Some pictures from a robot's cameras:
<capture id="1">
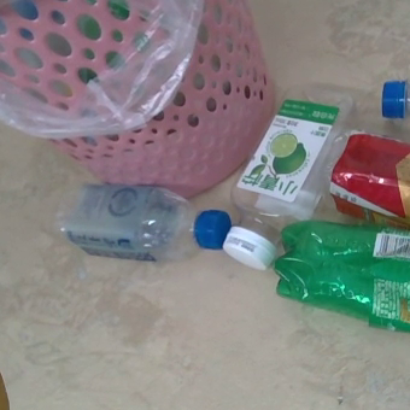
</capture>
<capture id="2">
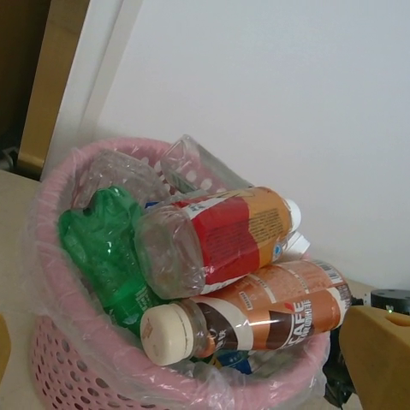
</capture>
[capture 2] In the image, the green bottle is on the left.
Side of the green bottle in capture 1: right.
